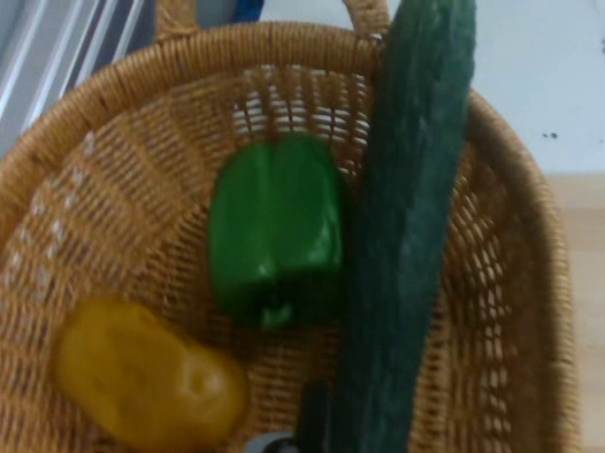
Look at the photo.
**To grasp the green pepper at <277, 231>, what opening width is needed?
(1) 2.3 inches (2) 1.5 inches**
1

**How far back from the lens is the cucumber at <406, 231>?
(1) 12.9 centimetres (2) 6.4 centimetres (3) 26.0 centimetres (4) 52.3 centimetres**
3

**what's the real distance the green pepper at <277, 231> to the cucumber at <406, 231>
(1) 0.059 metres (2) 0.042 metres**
1

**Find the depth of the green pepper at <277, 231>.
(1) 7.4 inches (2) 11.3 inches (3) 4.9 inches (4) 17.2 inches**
2

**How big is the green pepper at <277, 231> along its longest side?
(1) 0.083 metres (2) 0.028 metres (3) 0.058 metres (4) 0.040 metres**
1

